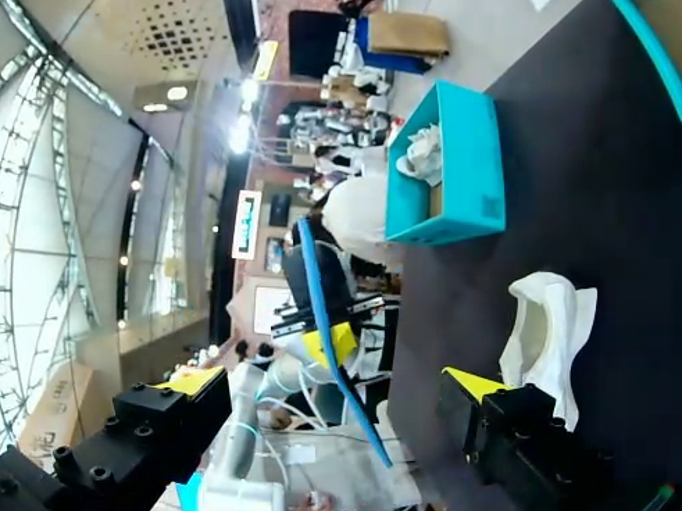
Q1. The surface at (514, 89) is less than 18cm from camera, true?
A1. no

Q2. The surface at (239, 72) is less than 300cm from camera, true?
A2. no

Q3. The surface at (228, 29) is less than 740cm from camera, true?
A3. yes

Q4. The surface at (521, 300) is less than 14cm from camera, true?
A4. no

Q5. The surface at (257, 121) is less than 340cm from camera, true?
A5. no

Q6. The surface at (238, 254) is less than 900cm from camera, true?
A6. yes

